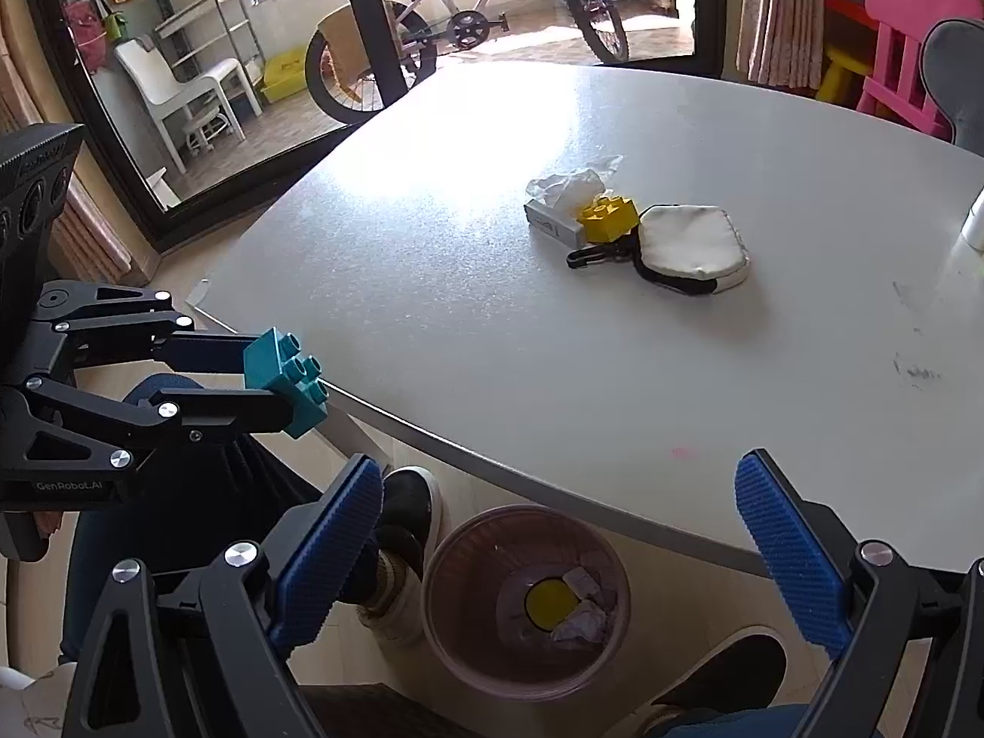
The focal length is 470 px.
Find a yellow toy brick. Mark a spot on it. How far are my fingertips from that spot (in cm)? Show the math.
Where the fingertips would meet: pixel (559, 461), depth ≈ 12.9 cm
Yellow toy brick: pixel (613, 216), depth ≈ 31.4 cm
Forward = object depth - fingertip depth = 31.4 - 12.9 = 18.5 cm
Right of the fingertips ≈ 3.8 cm
Down from the fingertips ≈ -11.7 cm
Total distance = √(forward² + right² + down²) = √(18.5² + 3.8² + (-11.7)²) = 22.2 cm
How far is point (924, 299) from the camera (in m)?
0.27
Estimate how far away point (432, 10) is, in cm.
131.4
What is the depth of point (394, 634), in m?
0.52
